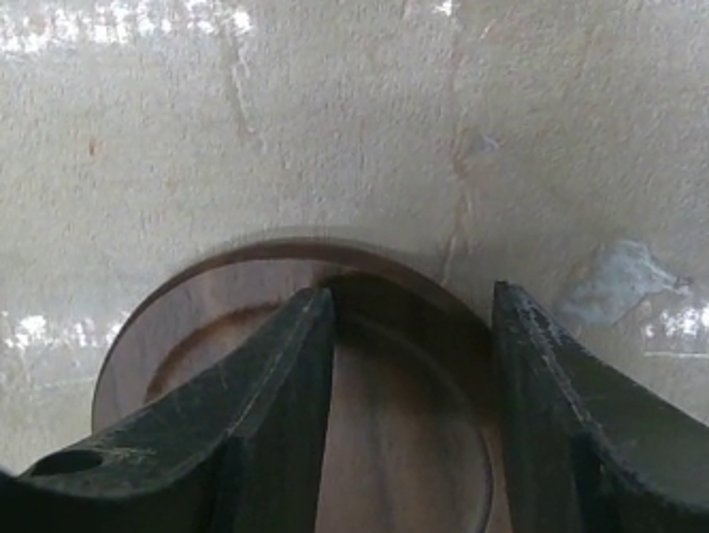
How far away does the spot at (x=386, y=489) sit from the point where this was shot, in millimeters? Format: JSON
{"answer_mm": 163}
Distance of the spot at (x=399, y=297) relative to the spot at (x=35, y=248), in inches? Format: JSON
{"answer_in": 2.9}
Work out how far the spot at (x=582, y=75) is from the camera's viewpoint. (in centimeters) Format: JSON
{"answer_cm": 13.7}
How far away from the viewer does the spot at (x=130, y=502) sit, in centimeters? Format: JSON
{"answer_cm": 5.1}
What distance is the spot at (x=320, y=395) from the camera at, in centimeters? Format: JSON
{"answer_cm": 12.9}
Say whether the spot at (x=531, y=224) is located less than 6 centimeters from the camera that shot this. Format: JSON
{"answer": false}
